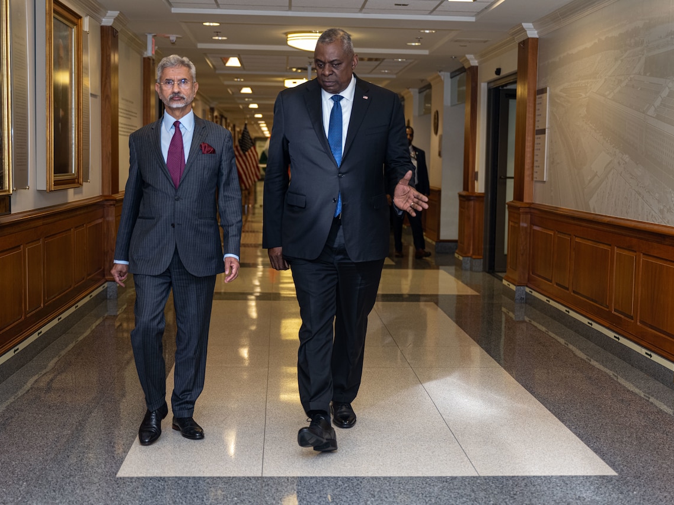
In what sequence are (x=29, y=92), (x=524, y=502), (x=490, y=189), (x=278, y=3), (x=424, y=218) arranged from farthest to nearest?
(x=424, y=218)
(x=490, y=189)
(x=278, y=3)
(x=29, y=92)
(x=524, y=502)

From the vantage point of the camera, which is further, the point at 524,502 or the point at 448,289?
the point at 448,289

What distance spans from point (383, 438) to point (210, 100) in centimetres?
1547

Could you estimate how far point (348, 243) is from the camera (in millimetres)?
3227

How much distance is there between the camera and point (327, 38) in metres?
3.04

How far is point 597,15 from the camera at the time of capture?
605 centimetres

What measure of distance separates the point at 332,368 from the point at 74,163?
364 cm

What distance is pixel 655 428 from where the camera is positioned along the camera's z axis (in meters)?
3.74

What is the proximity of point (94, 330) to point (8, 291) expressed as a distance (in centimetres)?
118

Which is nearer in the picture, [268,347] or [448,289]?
[268,347]

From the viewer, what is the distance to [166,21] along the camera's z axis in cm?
760

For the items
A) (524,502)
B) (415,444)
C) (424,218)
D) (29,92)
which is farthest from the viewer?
(424,218)

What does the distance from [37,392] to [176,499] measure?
1.76 metres

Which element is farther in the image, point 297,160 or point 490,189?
point 490,189

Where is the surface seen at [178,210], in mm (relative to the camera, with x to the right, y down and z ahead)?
(-674, -179, 3234)

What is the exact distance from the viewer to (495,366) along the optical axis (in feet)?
15.9

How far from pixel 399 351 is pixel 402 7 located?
11.3 ft

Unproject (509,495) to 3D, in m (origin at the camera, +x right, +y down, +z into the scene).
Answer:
(0.65, 0.92, 2.87)

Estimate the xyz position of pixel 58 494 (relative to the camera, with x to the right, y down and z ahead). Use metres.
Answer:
(-1.03, 0.90, 2.82)

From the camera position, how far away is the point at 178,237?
10.6ft

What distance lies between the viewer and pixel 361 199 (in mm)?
3246

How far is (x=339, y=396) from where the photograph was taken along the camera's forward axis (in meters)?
3.63

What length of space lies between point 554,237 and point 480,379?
2765mm
